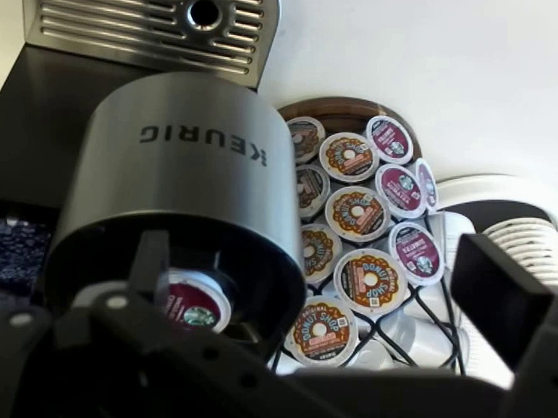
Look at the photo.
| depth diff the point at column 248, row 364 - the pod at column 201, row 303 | -14.0 centimetres |
